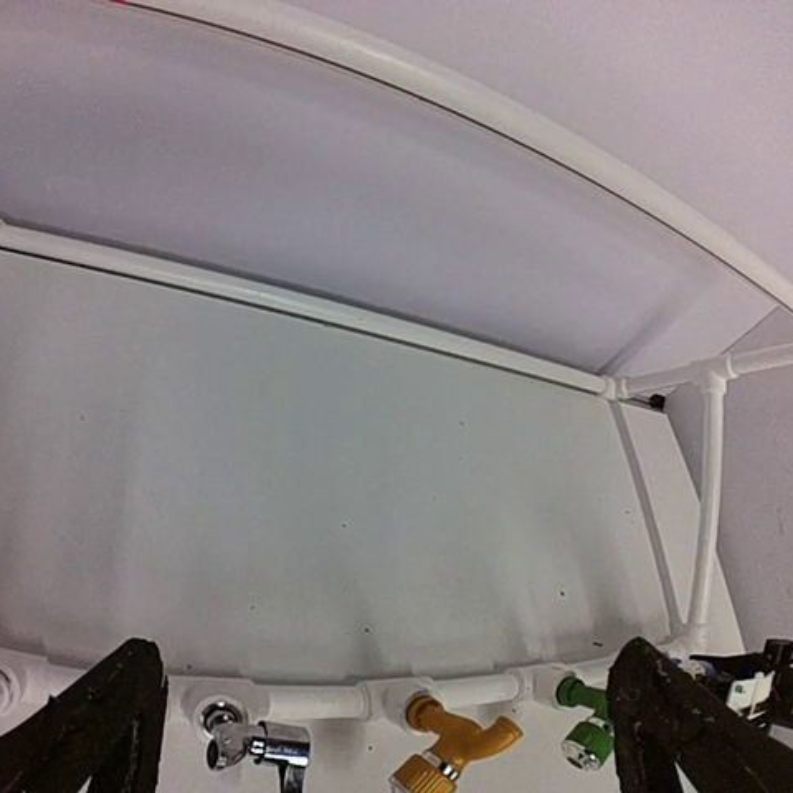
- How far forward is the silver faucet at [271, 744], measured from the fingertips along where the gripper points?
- approx. 4.0 inches
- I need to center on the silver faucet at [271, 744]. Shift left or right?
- left
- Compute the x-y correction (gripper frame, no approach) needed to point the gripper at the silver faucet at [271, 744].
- 2.8 inches left / 8.9 inches down
